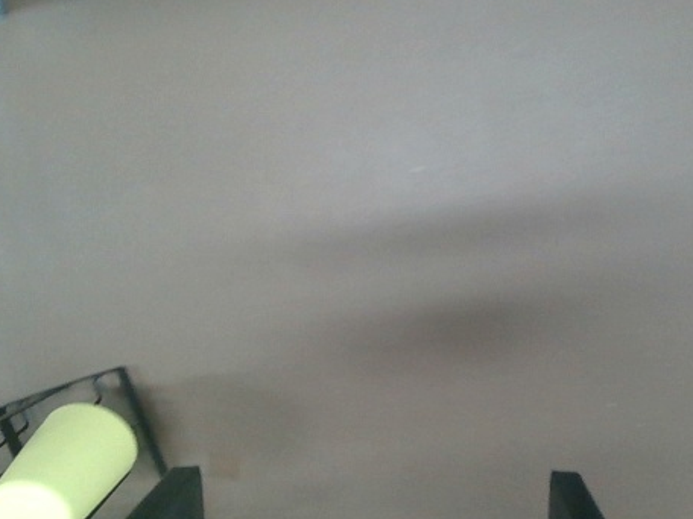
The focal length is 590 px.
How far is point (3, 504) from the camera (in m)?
0.390
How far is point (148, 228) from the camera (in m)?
0.511
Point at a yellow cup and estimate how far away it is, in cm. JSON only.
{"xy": [79, 452], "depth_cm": 42.6}
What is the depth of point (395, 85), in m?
0.480
